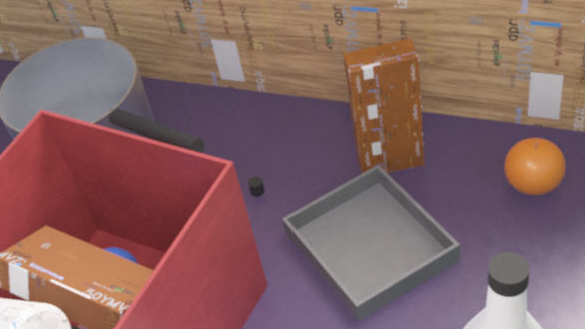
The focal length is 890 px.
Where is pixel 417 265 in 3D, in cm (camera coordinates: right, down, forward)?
(14.7, 11.9, 106.0)

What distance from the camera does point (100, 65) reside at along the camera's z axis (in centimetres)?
130.9

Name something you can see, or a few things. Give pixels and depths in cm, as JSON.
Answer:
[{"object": "cap", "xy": [256, 186], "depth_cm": 116.0}, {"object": "box", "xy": [71, 278], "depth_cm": 91.0}]

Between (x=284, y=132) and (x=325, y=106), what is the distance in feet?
0.236

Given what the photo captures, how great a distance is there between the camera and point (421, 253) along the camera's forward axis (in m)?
1.071

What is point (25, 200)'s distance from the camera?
102.4cm

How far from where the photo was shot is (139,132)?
3.675 ft

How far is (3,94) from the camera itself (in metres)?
1.229

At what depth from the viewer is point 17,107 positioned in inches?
49.88

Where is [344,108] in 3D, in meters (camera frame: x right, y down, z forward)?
(0.072, -0.079, 1.265)

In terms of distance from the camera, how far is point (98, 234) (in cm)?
116.4

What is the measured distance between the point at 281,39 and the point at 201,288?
1.427ft

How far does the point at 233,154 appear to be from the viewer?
48.59 inches
